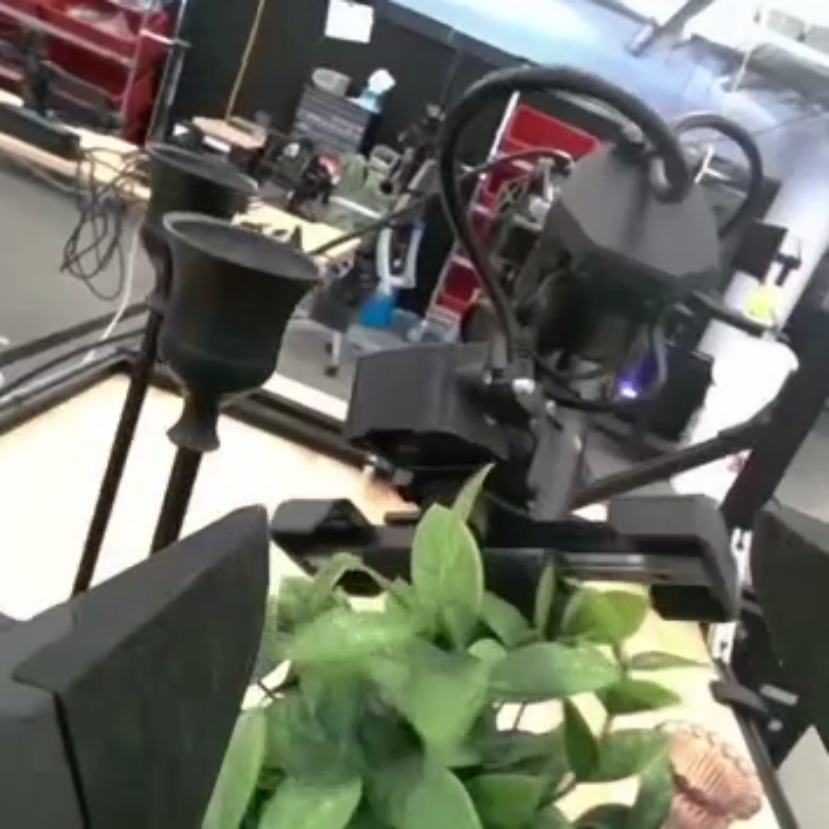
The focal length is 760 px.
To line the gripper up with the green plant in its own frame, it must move 5.6 cm down.
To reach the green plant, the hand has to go left.
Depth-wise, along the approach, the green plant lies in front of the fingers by 2.1 cm.
